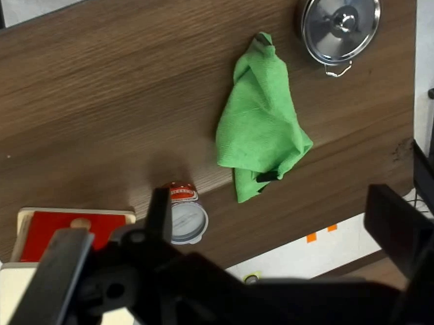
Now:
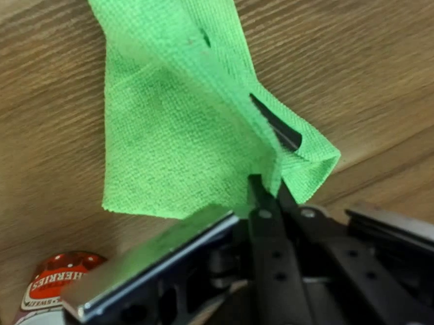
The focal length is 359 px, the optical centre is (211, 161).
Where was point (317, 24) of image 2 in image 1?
[309, 82]
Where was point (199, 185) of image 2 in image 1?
[251, 152]
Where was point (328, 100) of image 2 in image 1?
[310, 116]
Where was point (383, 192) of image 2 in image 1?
[329, 162]
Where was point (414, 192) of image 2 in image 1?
[344, 163]
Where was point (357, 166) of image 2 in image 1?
[319, 148]
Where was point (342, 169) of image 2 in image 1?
[312, 149]
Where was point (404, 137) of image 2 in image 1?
[342, 136]
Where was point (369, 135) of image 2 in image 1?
[326, 134]
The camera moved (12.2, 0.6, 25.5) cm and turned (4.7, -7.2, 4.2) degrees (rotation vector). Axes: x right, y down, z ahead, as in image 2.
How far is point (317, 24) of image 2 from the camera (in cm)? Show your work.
Match in image 1: (309, 82)
Lens distortion: small
With the camera's turn undone = (309, 82) rotated by (-4.7, 7.2, -4.2) degrees = (352, 101)
Parallax in y = 101 − 24 = 77 px
Pixels from centre = 101 − 161 = -60 px
Depth = (focal length × move down − pixels from centre × move ahead) / parallax = (359 × 0.6 − (-60) × 25.5) / 77 = (215.4 − (-1530)) / 77 = 1745.4 / 77 = 22.7 cm
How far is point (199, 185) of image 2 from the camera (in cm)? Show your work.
Match in image 1: (251, 152)
Lens distortion: small
With the camera's turn undone = (251, 152) rotated by (-4.7, 7.2, -4.2) degrees = (298, 177)
Parallax in x = 298 − 199 = 99 px
Pixels from centre = 298 − 211 = 87 px
Depth = (focal length × move right − pixels from centre × move ahead) / parallax = (359 × 12.2 − 87 × 25.5) / 99 = (4379.8 − 2218.5) / 99 = 2161.3 / 99 = 21.8 cm
